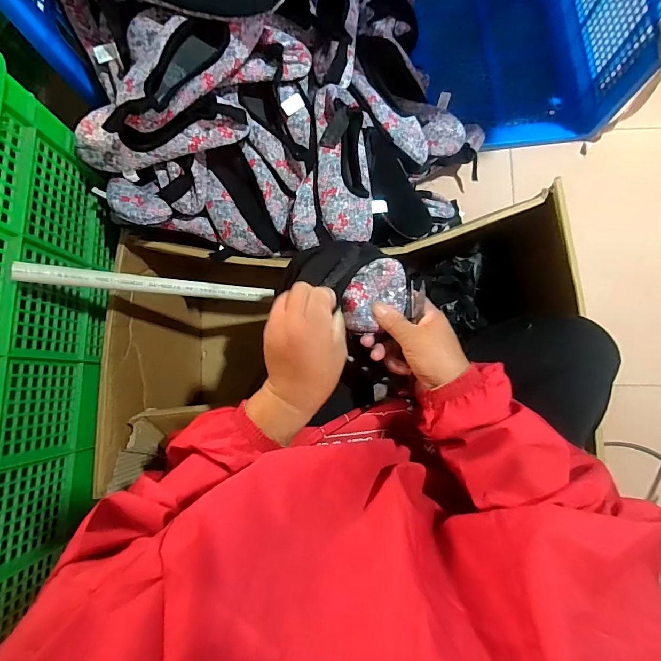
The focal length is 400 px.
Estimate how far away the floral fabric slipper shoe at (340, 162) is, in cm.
62.8
